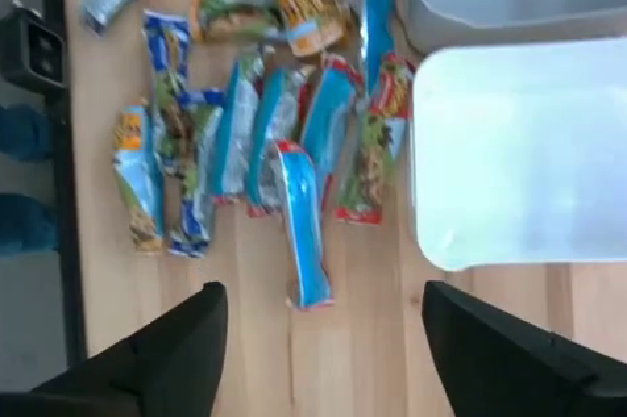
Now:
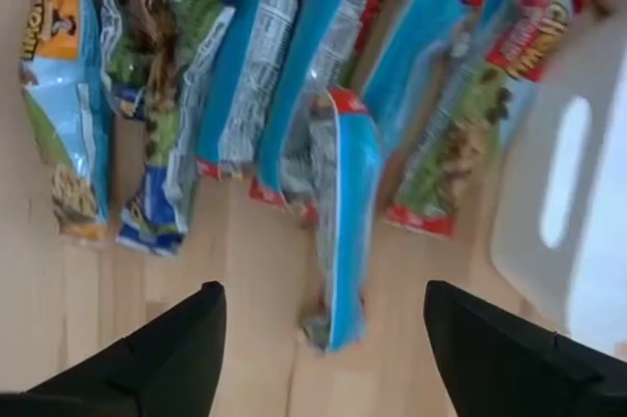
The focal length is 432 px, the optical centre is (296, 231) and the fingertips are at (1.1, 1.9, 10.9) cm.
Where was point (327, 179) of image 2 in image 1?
[283, 192]
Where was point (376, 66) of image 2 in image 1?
[306, 125]
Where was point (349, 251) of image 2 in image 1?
[303, 235]
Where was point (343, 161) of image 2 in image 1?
[289, 179]
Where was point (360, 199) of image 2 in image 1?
[304, 201]
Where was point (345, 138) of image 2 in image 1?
[287, 165]
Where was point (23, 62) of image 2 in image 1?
[112, 153]
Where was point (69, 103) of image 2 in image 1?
[138, 173]
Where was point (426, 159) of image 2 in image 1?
[350, 175]
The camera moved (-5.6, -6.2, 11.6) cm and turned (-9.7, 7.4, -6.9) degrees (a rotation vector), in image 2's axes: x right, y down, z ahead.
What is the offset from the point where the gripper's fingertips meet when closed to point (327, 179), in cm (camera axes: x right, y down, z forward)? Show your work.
Match in image 1: (283, 192)
Lens distortion: small
Without the rotation = (283, 192) rotated by (9.7, -7.4, 6.9) degrees = (235, 111)
Parallax in x = 235 - 327 = -92 px
Pixels from centre = 235 - 296 = -61 px
Depth = (focal length · move right - pixels from centre · move ahead) / parallax = (432 · (-5.6) - (-61) · 11.6) / (-92) = (-2419.2 - (-707.6)) / (-92) = -1711.6 / (-92) = 18.6 cm
Right of the camera = (x - centre x) · depth / focal length = (327 - 296) · 18.6 / 432 = 1.3 cm
Down from the camera = (y - centre y) · depth / focal length = (179 - 231) · 18.6 / 432 = -2.2 cm
Offset = (right, down, depth) - fingertips = (1.3, -2.2, 18.6) - (1.1, 1.9, 10.9) = (0.2, -4.1, 7.7) cm
Between the fingers? no
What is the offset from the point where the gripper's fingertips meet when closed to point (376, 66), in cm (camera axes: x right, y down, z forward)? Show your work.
Match in image 1: (306, 125)
Lens distortion: small
Without the rotation = (306, 125) rotated by (9.7, -7.4, 6.9) degrees = (267, 42)
Parallax in x = 267 - 376 = -109 px
Pixels from centre = 267 - 296 = -29 px
Depth = (focal length · move right - pixels from centre · move ahead) / parallax = (432 · (-5.6) - (-29) · 11.6) / (-109) = (-2419.2 - (-336.4)) / (-109) = -2082.8 / (-109) = 19.1 cm
Right of the camera = (x - centre x) · depth / focal length = (376 - 296) · 19.1 / 432 = 3.5 cm
Down from the camera = (y - centre y) · depth / focal length = (66 - 231) · 19.1 / 432 = -7.3 cm
Offset = (right, down, depth) - fingertips = (3.5, -7.3, 19.1) - (1.1, 1.9, 10.9) = (2.4, -9.2, 8.2) cm
Between the fingers? no
